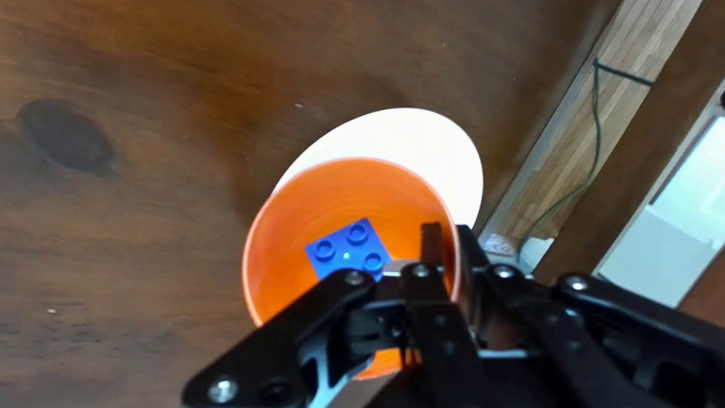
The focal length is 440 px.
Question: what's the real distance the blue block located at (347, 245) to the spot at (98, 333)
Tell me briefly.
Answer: ~15.8 centimetres

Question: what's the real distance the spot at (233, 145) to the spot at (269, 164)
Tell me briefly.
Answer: ~2.2 centimetres

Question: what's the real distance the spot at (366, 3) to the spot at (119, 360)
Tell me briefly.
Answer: ~23.8 centimetres

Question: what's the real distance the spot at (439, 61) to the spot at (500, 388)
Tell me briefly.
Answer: ~19.8 centimetres

